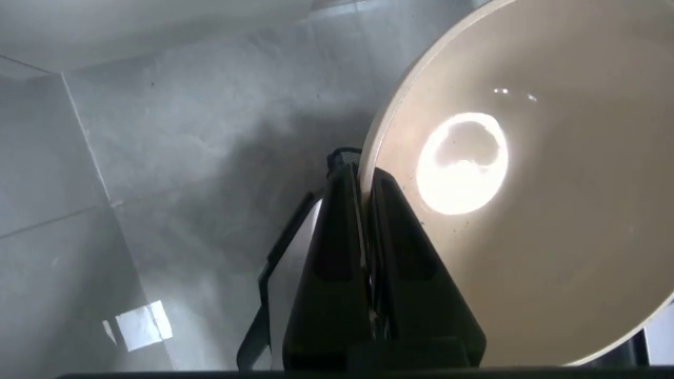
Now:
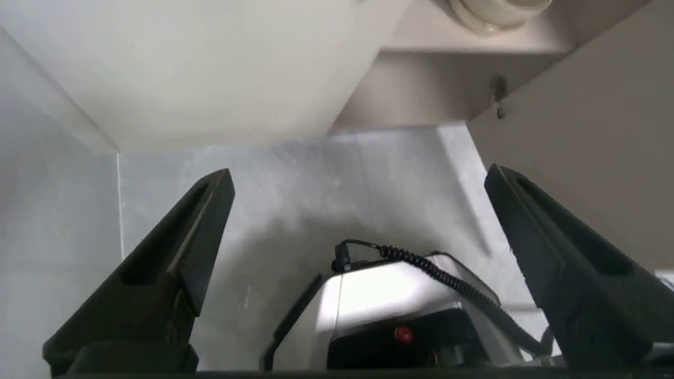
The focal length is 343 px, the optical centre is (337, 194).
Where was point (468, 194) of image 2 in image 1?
hidden
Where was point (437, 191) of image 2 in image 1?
hidden
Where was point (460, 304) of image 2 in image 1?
hidden
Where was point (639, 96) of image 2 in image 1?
out of view
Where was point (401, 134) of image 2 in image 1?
out of view
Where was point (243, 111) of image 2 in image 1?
[163, 0]
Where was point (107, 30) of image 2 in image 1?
out of view
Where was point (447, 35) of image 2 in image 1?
out of view
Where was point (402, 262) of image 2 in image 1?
hidden
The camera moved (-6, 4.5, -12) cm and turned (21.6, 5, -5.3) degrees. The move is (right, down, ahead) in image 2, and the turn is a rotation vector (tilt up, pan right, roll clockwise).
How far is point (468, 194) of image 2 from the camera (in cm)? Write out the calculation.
Same point in image 1: hidden, so can't triangulate
Depth ≈ 96.6 cm
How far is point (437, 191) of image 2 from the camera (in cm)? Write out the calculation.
Same point in image 1: hidden, so can't triangulate
Depth ≈ 93.7 cm
